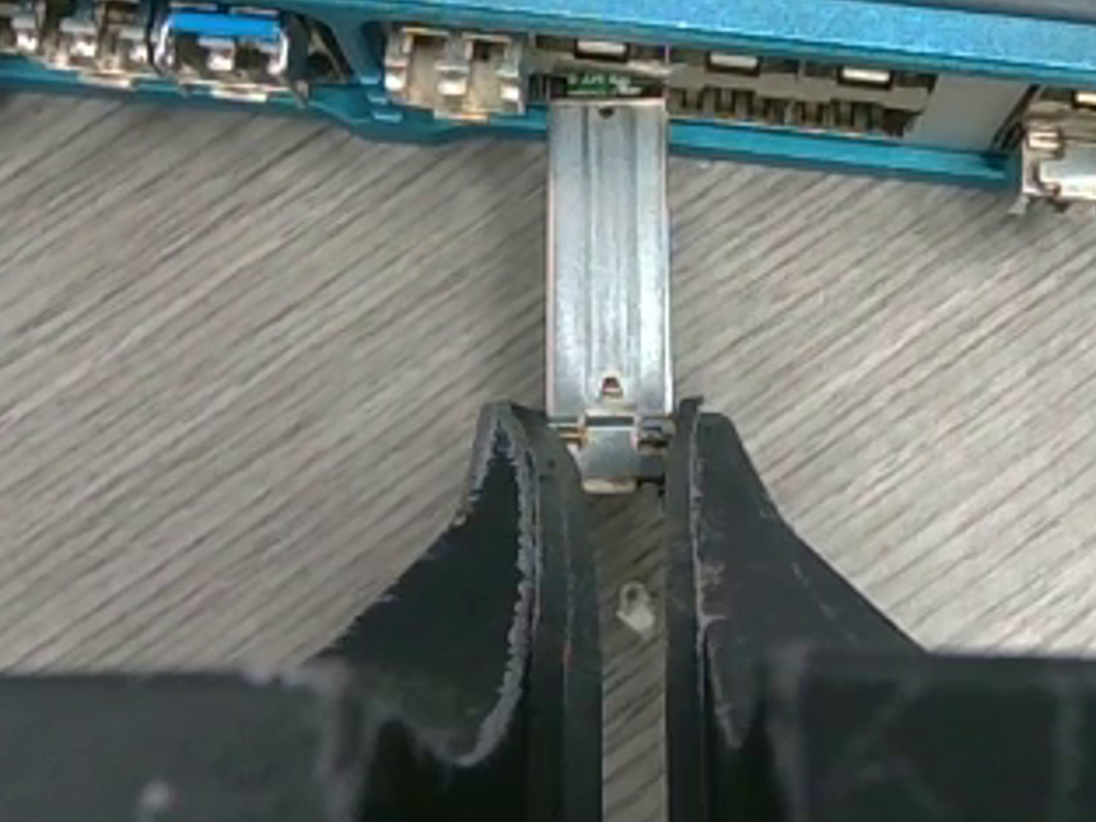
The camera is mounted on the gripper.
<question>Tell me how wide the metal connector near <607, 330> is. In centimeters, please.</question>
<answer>1.3 cm.</answer>
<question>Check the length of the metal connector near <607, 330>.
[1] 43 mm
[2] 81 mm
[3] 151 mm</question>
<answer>1</answer>
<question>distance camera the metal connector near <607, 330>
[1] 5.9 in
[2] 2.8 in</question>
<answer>1</answer>
